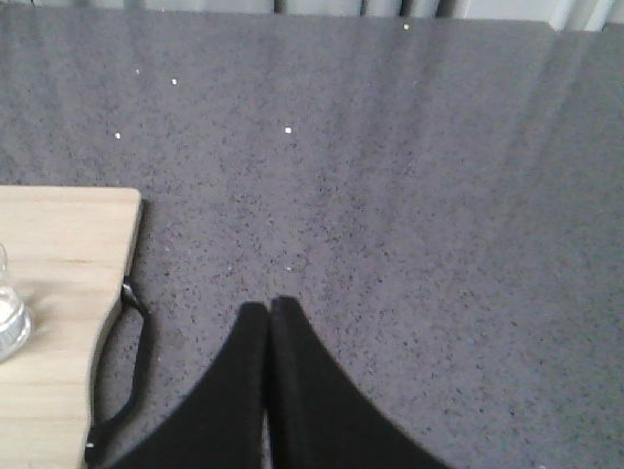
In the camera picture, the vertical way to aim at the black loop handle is down.
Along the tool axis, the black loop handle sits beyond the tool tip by 126mm.
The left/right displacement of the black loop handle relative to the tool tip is 89mm to the left.
